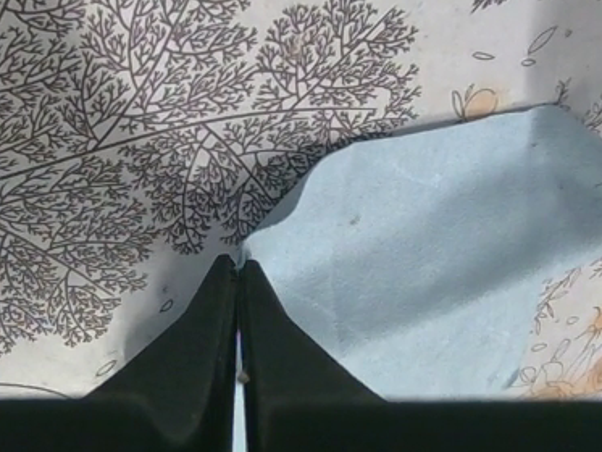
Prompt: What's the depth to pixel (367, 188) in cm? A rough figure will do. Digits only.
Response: 17

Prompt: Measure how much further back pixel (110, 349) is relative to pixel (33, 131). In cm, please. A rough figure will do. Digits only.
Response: 4

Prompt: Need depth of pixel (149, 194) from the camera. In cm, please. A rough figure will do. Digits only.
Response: 14

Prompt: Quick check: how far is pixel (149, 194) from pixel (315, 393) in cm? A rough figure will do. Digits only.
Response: 8

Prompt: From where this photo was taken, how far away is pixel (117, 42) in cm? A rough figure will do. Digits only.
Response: 12

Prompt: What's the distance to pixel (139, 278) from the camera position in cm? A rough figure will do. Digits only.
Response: 15

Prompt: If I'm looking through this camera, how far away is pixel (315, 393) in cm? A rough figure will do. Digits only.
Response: 8

